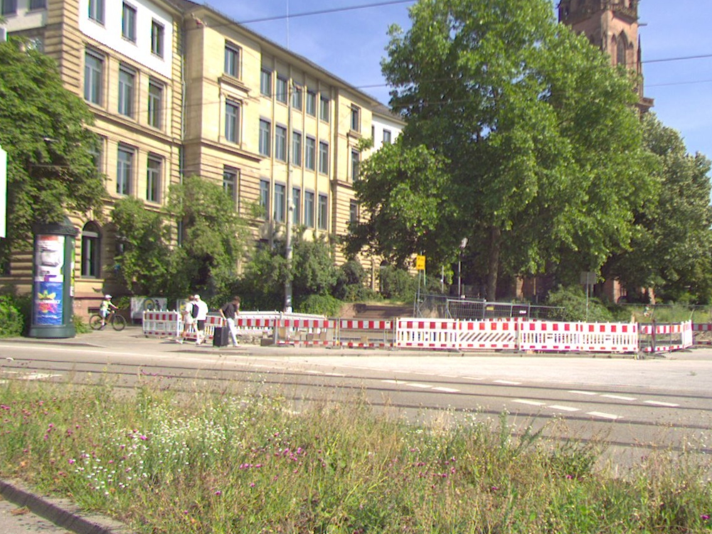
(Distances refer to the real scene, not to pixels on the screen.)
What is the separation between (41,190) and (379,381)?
804 inches

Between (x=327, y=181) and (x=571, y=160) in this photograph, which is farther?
(x=327, y=181)

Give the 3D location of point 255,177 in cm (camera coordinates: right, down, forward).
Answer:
(-697, -605, 4447)

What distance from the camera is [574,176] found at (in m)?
31.7

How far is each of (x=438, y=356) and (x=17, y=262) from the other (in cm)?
1811

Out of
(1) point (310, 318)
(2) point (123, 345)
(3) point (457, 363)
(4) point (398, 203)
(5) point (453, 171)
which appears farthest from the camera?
(5) point (453, 171)

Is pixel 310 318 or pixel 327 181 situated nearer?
pixel 310 318

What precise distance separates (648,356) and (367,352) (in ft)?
31.4

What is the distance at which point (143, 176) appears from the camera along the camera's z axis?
125 feet

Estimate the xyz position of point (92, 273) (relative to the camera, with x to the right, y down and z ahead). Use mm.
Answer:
(-14604, 402, 35707)

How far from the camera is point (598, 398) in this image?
10076 mm

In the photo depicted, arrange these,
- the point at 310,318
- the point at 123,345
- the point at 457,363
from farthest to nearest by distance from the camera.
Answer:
the point at 310,318, the point at 123,345, the point at 457,363

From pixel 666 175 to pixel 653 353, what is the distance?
2176 cm

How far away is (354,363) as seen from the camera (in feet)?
56.1

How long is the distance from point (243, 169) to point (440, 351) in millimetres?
25879

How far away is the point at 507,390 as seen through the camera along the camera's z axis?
1096 cm

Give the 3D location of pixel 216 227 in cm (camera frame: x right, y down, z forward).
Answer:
(-722, -200, 3320)

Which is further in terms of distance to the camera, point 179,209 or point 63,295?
point 179,209

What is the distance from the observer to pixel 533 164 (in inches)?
1261

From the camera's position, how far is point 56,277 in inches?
994

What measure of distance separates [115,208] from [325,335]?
1610 cm

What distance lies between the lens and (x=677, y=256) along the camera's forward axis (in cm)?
4037

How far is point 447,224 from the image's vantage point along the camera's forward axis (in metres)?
33.8
